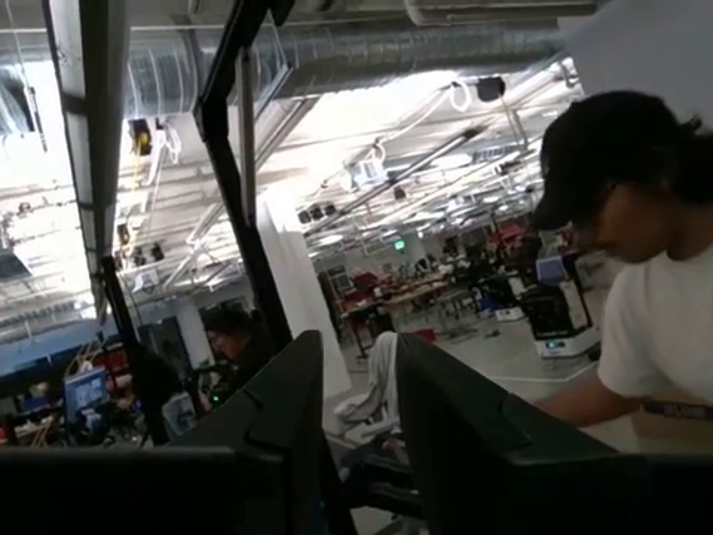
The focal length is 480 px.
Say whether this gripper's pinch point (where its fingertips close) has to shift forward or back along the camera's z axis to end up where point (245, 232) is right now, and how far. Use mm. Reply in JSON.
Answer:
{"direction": "forward", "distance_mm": 725}

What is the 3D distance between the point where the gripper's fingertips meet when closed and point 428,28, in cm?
347.7

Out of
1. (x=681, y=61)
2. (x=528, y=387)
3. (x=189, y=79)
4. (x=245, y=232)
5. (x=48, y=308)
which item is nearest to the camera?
(x=245, y=232)

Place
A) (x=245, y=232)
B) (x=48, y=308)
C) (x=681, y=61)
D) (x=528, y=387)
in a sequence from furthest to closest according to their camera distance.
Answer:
(x=48, y=308) → (x=528, y=387) → (x=681, y=61) → (x=245, y=232)

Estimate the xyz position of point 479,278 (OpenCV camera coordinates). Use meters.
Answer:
(1.408, 0.129, 5.689)

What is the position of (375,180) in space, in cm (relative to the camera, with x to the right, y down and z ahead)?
(19.8, -97.4, 544.0)

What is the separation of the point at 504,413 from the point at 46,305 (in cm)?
591.8

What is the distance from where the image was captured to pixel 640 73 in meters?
3.184

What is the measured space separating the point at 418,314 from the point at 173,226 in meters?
2.955

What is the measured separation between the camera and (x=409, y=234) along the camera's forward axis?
568.4 centimetres

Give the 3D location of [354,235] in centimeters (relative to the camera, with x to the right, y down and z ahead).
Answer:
(-3.6, -36.8, 557.7)

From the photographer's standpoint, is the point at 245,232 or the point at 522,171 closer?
the point at 245,232

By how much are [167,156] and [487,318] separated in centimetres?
391.3

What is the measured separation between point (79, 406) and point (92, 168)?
1.502 metres

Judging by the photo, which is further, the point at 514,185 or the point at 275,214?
the point at 514,185

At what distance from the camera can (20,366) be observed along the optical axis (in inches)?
184.54

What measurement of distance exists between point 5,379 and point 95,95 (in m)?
4.461

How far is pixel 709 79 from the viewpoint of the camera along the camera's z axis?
289.8 centimetres

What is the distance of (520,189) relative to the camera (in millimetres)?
5549

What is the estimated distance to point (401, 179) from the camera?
17.923 feet

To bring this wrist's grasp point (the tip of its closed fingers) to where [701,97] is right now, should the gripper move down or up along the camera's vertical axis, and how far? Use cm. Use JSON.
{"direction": "up", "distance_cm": 101.3}

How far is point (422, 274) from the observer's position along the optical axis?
5672 mm

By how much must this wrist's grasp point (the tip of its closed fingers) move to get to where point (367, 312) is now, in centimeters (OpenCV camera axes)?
(11.6, 50.0, 545.5)

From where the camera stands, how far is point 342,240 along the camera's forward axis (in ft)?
18.235

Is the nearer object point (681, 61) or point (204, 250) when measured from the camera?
point (681, 61)

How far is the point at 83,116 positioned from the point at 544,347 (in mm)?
4747

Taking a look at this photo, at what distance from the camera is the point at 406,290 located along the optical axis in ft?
18.494
